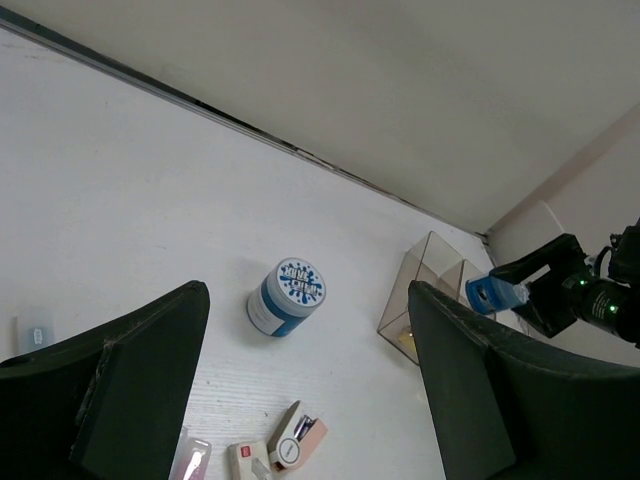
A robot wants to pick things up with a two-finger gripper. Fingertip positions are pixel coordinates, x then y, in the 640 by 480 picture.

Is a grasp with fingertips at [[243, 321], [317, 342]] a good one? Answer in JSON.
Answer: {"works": false, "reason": "slips"}

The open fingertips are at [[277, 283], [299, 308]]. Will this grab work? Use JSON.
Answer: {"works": false, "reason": "too_narrow"}

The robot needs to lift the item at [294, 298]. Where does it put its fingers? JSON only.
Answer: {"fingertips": [[260, 270], [313, 323]]}

